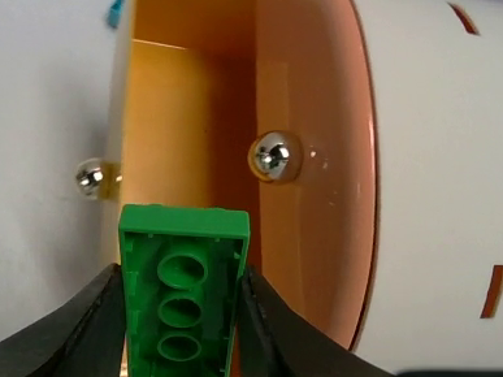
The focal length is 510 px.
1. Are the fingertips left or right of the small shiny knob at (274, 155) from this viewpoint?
left
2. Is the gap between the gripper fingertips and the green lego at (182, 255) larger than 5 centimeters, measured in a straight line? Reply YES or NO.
NO
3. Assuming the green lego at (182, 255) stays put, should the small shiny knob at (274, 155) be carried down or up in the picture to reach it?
down
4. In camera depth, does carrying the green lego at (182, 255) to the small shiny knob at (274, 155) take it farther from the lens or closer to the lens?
farther
